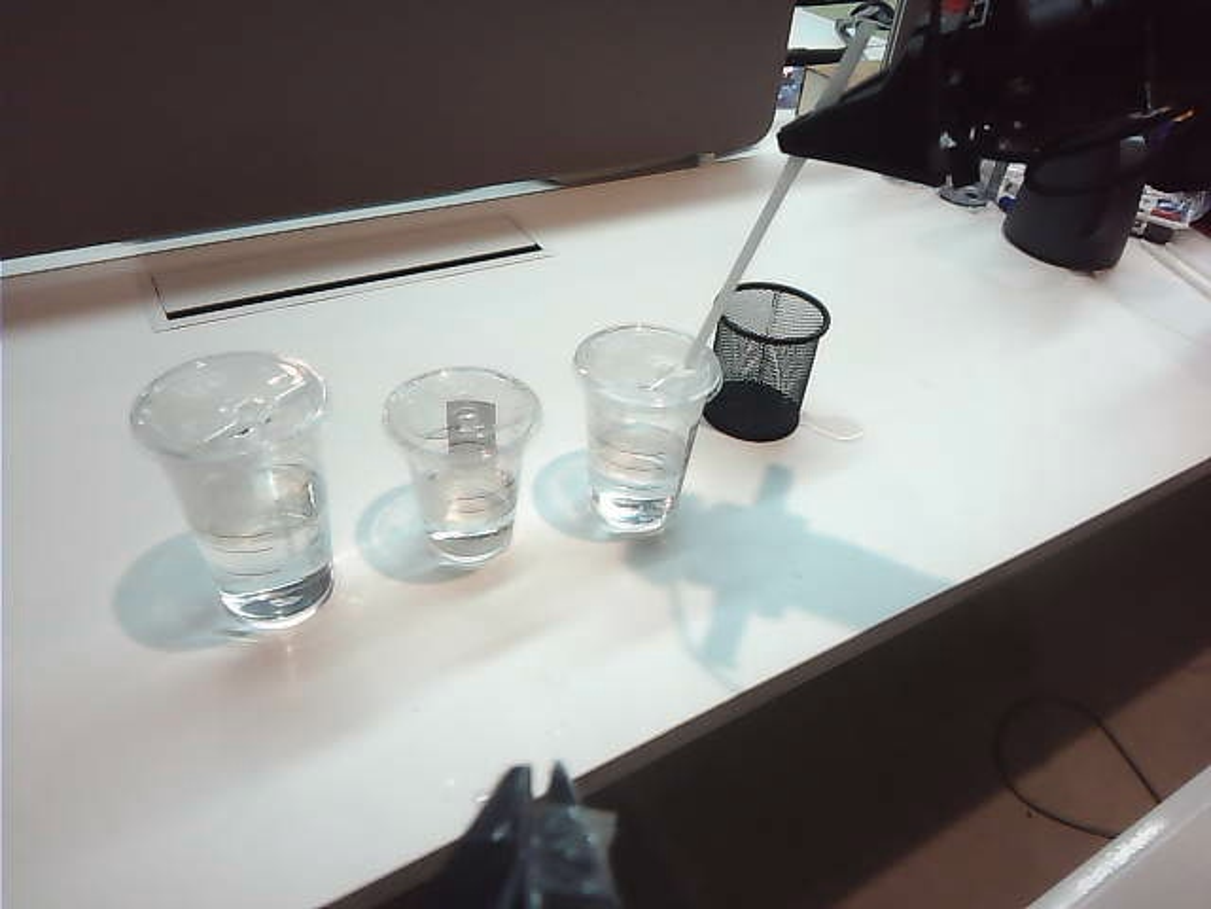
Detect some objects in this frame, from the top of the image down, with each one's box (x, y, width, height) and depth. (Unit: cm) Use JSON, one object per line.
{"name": "black cylindrical container", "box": [1003, 136, 144, 135], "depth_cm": 96.4}
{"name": "black mesh pen holder", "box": [704, 282, 127, 159], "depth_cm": 69.0}
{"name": "clear plastic cup", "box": [573, 324, 148, 210], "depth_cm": 53.1}
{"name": "clear plastic cup", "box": [131, 352, 202, 277], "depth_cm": 43.8}
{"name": "clear plastic cup", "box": [384, 367, 157, 199], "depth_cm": 51.7}

